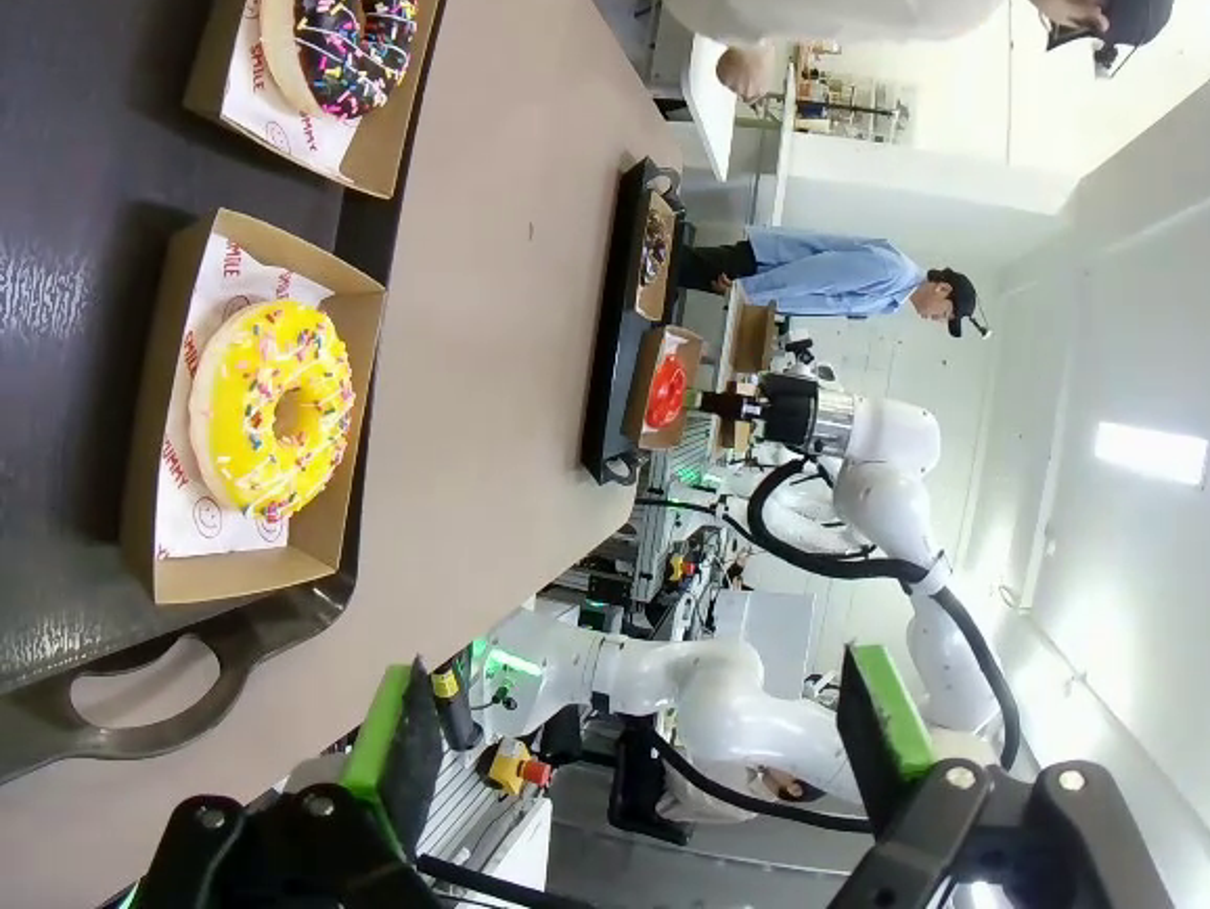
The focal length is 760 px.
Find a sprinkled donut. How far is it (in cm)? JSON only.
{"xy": [338, 3], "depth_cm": 25.6}
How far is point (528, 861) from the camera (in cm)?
120.9
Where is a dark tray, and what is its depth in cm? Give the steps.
Location: (612, 457)
Edges: (612, 480), (660, 167)
Size in pixels = sqrt((660 - 612)^2 + (480 - 167)^2) = 317 px
Actual size ≈ 39.6 cm
Distance from the camera = focal length * actual size / size in pixels = 760 * 39.6 / 317 = 94.9 cm
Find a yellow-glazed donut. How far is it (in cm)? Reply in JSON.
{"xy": [281, 348], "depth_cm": 28.3}
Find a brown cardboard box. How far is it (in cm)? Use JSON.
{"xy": [189, 579], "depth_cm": 26.5}
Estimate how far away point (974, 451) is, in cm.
485.3
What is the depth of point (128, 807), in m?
0.24
